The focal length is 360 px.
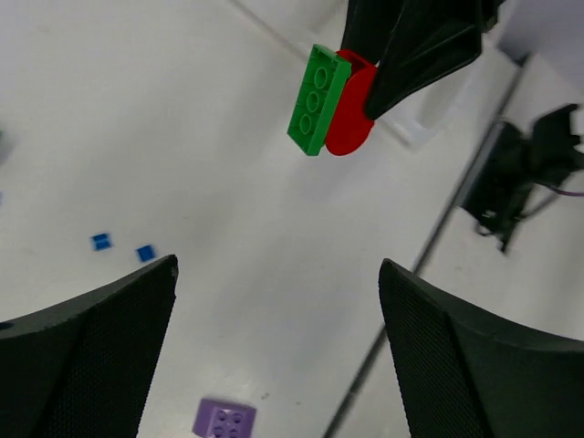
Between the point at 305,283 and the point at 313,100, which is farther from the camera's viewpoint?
the point at 305,283

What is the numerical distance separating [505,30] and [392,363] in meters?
0.648

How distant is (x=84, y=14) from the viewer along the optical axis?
43.9 centimetres

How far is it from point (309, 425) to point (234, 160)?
330 mm

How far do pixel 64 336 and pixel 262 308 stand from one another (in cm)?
35.6

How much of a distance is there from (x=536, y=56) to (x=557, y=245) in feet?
1.179

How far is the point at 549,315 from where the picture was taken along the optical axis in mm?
557

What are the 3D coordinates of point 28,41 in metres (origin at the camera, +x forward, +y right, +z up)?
(0.413, -0.306, 0.210)

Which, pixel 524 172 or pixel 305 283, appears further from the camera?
pixel 524 172

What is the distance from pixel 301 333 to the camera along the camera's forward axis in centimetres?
42.9

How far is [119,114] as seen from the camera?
0.425m

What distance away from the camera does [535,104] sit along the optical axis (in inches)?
24.97

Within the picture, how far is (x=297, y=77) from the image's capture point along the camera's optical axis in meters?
0.508

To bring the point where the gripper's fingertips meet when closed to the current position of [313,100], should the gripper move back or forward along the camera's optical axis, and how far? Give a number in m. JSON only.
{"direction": "forward", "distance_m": 0.080}

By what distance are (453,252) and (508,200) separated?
0.445ft

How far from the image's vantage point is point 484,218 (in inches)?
21.16

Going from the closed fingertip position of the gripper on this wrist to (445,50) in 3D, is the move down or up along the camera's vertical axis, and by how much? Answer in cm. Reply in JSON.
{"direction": "up", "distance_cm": 12.5}

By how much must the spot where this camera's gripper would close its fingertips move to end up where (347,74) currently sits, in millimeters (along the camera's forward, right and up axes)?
(63, 40, 105)

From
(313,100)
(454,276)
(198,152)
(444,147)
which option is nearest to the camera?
(313,100)

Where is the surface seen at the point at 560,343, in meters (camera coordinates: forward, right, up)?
(0.066, 0.050, -0.023)

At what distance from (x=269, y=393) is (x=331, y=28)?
1.702ft

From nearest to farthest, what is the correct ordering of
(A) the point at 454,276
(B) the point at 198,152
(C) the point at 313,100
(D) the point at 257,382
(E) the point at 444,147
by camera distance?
(C) the point at 313,100
(D) the point at 257,382
(B) the point at 198,152
(A) the point at 454,276
(E) the point at 444,147

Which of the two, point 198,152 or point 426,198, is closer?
point 198,152

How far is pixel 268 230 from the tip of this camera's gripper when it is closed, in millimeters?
298

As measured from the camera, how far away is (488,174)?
556mm

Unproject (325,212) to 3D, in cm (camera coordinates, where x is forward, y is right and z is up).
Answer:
(47.4, 4.6, 1.2)

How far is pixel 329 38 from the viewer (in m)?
0.540
